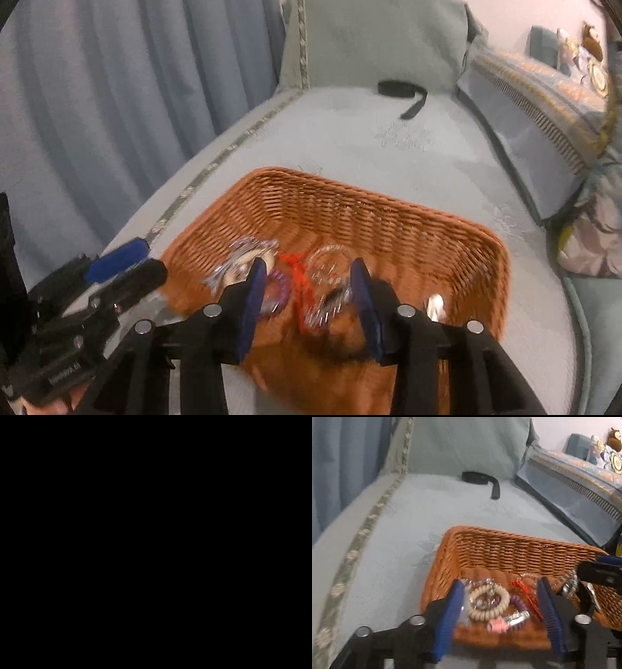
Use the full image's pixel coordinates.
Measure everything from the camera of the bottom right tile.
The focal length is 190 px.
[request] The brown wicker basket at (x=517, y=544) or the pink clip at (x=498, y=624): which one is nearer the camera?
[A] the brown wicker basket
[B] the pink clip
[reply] B
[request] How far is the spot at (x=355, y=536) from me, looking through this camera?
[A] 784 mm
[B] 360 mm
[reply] B
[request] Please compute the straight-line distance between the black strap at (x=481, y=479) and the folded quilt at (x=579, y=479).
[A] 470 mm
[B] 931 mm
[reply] A
